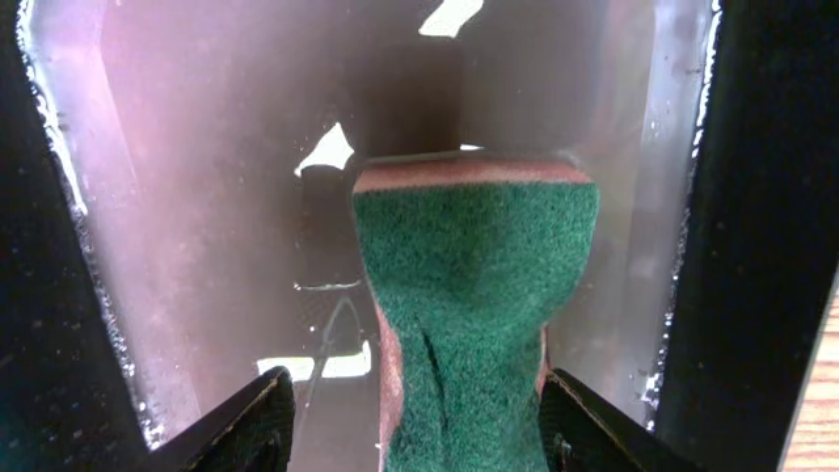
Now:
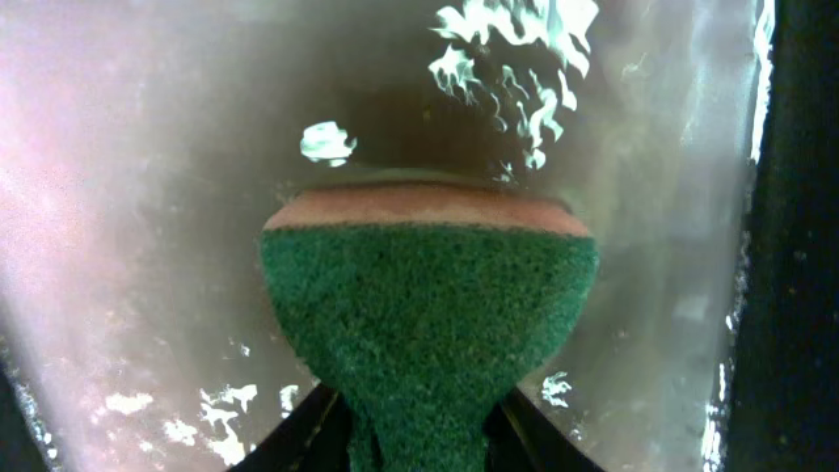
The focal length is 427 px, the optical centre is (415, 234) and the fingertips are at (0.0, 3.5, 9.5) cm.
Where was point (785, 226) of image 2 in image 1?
[712, 203]
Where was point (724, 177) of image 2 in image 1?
[674, 166]
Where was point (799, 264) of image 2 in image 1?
[719, 232]
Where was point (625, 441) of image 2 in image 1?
[587, 373]
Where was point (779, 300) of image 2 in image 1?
[705, 260]
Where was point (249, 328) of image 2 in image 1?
[292, 266]
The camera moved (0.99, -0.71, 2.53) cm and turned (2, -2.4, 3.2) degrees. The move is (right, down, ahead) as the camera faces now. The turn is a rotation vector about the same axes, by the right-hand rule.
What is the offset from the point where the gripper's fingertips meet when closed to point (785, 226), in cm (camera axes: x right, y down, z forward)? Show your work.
Match in image 1: (712, 203)
Lens distortion: small
With the camera's turn undone = (712, 203) rotated by (-2, 2.4, -3.2) degrees = (737, 200)
Shift in x = 737 - 785 = -48 px
Pixels from centre = 737 - 415 = 322 px
Depth = (focal length * move right - pixels from centre * move ahead) / shift = (427 * 0.99 - 322 * 2.53) / (-48) = (422.73 - 814.66) / (-48) = -391.93 / (-48) = 8.2 cm
Right of the camera = (x - centre x) * depth / focal length = (785 - 415) * 8.2 / 427 = 7.1 cm
Down from the camera = (y - centre y) * depth / focal length = (226 - 234) * 8.2 / 427 = -0.2 cm
From the fingertips = (right, down, depth) - fingertips = (7.1, -0.2, 8.2) - (0.0, 3.5, 9.5) = (7.1, -3.7, -1.3) cm
If I closed now, would that point be between the fingertips? no
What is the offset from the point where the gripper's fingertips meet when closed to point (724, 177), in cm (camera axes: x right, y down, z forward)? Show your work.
Match in image 1: (674, 166)
Lens distortion: small
With the camera's turn undone = (674, 166) rotated by (-2, 2.4, -3.2) degrees = (694, 164)
Shift in x = 694 - 724 = -30 px
Pixels from centre = 694 - 415 = 279 px
Depth = (focal length * move right - pixels from centre * move ahead) / shift = (427 * 0.99 - 279 * 2.53) / (-30) = (422.73 - 705.87) / (-30) = -283.14 / (-30) = 9.4 cm
Right of the camera = (x - centre x) * depth / focal length = (724 - 415) * 9.4 / 427 = 6.8 cm
Down from the camera = (y - centre y) * depth / focal length = (177 - 234) * 9.4 / 427 = -1.3 cm
From the fingertips = (right, down, depth) - fingertips = (6.8, -1.3, 9.4) - (0.0, 3.5, 9.5) = (6.8, -4.8, -0.1) cm
If I closed now, would that point be between the fingertips? no
